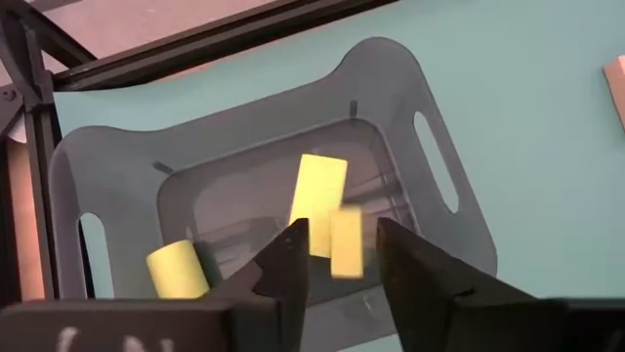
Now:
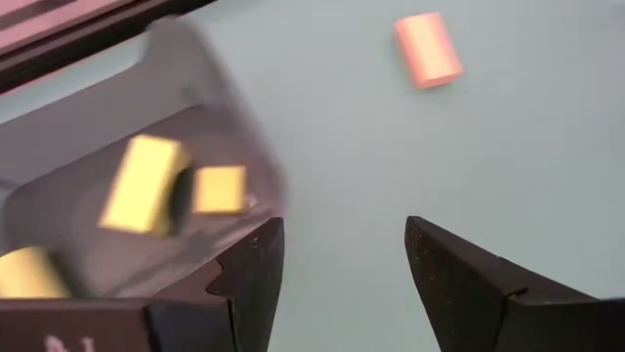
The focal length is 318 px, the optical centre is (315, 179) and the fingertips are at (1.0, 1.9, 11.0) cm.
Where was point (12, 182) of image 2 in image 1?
[169, 167]
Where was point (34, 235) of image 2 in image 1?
[183, 226]
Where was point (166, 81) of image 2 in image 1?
[342, 97]
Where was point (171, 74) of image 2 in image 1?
[351, 91]
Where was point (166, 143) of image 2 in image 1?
[333, 164]
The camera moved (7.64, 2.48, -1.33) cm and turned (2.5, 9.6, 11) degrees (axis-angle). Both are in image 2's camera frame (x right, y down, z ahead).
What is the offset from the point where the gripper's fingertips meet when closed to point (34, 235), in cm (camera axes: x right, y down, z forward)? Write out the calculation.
Match in image 1: (183, 226)
Lens distortion: small
Corrected for the turn = (183, 226) rotated by (-2.5, -9.6, -11) degrees = (128, 277)
Shift in x = 128 - 34 = 94 px
Pixels from centre = 128 - 315 = -187 px
Depth = (focal length * move right - pixels from centre * move ahead) / shift = (318 * 7.64 - (-187) * (-1.33)) / 94 = (2429.52 - 248.71) / 94 = 2180.81 / 94 = 23.2 cm
Right of the camera: about -20.8 cm
Down from the camera: about 4.2 cm
Offset = (right, down, depth) - fingertips = (-20.8, 4.2, 23.2) - (1.0, 1.9, 11.0) = (-21.8, 2.3, 12.2) cm
Between the fingers? no
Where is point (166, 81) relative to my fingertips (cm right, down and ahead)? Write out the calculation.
Match in image 1: (342, 97)
Lens distortion: small
Corrected for the turn = (342, 97) rotated by (-2.5, -9.6, -11) degrees = (274, 113)
Shift in x = 274 - 166 = 108 px
Pixels from centre = 274 - 315 = -41 px
Depth = (focal length * move right - pixels from centre * move ahead) / shift = (318 * 7.64 - (-41) * (-1.33)) / 108 = (2429.52 - 54.53) / 108 = 2374.99 / 108 = 22.0 cm
Right of the camera = (x - centre x) * depth / focal length = (166 - 315) * 22.0 / 318 = -10.3 cm
Down from the camera = (y - centre y) * depth / focal length = (81 - 179) * 22.0 / 318 = -6.8 cm
Offset = (right, down, depth) - fingertips = (-10.3, -6.8, 22.0) - (1.0, 1.9, 11.0) = (-11.3, -8.7, 11.0) cm
Between the fingers? no
